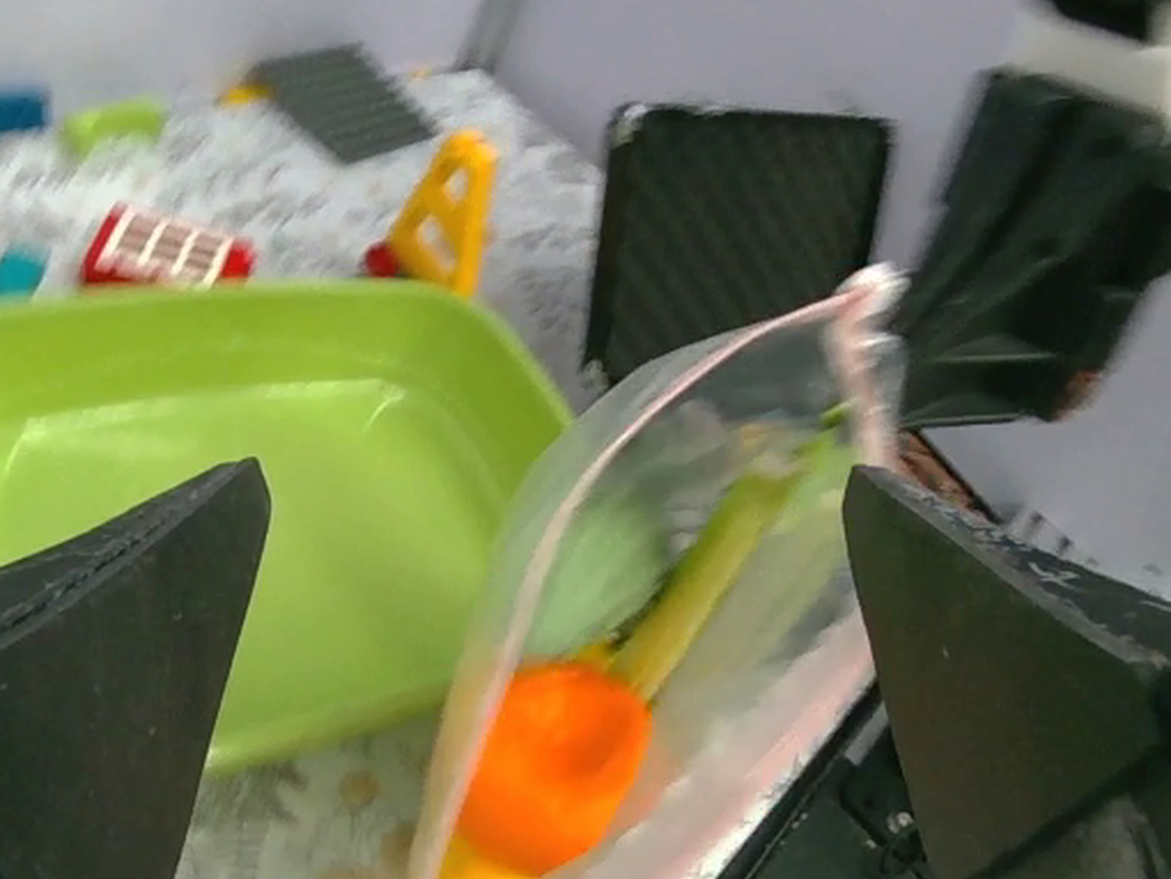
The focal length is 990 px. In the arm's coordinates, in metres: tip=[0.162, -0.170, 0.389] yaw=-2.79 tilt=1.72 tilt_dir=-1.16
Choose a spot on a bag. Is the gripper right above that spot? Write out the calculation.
Bag: pixel (664, 662)
Spot straight below the gripper: below the image
Error right in the image ≈ 0.092 m
Error up in the image ≈ 0.074 m
Image right, in the arm's axes = (cos(yaw), sin(yaw)) = (cos(-2.79), sin(-2.79)) = (-0.939, -0.344)
Image up, in the arm's axes = (-sin(yaw), cos(yaw)) = (0.344, -0.939)
Move = error right · image right + error up · image up = 0.092 · (-0.939, -0.344) + 0.074 · (0.344, -0.939) = (-0.061, -0.101) m
Target = tip + move = (0.162, -0.170) + (-0.061, -0.101) = (0.101, -0.271) m
Distance to move = √((-0.061)² + (-0.101)²) = 0.118 m
Lined up (within 0.02 m)? 0.118 ≥ 0.02, so no
